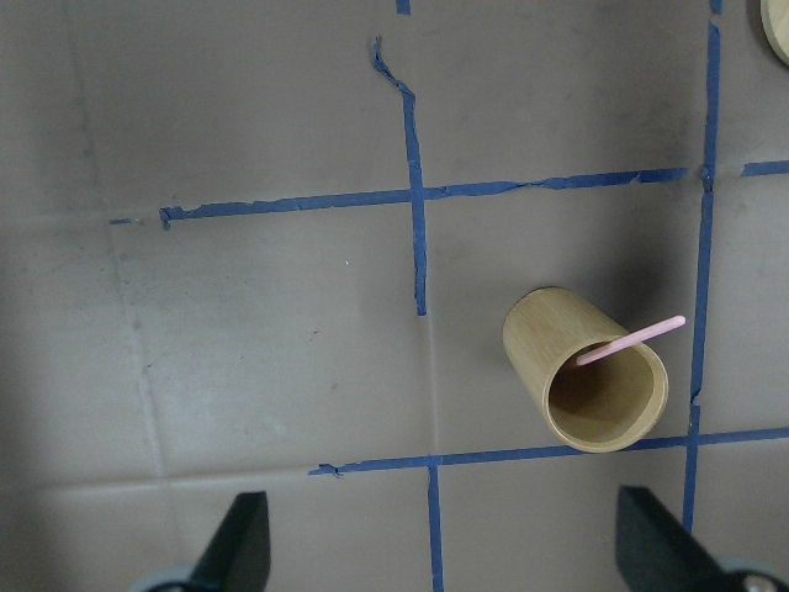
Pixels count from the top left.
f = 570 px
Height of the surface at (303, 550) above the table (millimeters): 0
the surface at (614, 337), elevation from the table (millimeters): 128
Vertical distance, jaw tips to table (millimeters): 324
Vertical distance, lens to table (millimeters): 464
